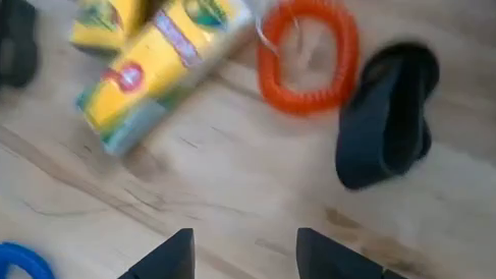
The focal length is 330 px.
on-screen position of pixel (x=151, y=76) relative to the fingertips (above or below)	above
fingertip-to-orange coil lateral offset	right: 0.024 metres
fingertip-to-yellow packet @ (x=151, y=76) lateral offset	left: 0.044 metres
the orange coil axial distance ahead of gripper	0.056 metres
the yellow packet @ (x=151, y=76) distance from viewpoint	0.156 metres
